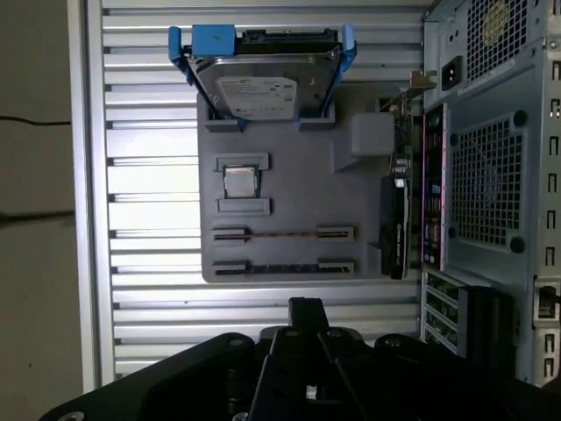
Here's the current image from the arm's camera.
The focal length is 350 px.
<question>If the photo is trimmed a little at a time from the top, which of the small square chip at (238, 183) or the ram gets cut off first?</question>
<answer>The small square chip.</answer>
<question>Is a leftward sweep from the image centre the one that risks meeting the black card at (394, 231)?</question>
<answer>No.</answer>
<question>Which edge of the image, left or right, should be trimmed inward to remove the thinner strip while keeping the black card at (394, 231)?</question>
<answer>Left.</answer>
